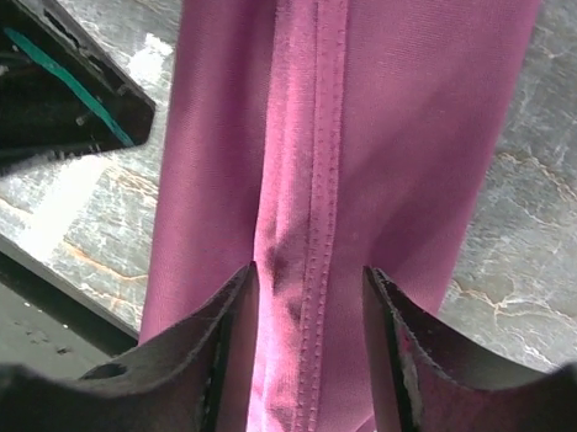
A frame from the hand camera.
I want the one farther from the camera, pixel (370,255) or pixel (507,310). Reply in plain English.

That's pixel (507,310).

I want the one farther from the camera, pixel (102,276) or pixel (444,74). Reply in plain English.

That's pixel (102,276).

I want the one farther from the camera, pixel (90,288) or pixel (225,79). Reply in plain English.

That's pixel (90,288).

Pixel (370,255) is how far from the napkin at (380,99)? Reply in plain English.

roughly 4.7 cm

Need depth of the napkin at (380,99) from the camera. Reply in plain English.

Roughly 12.7 cm.

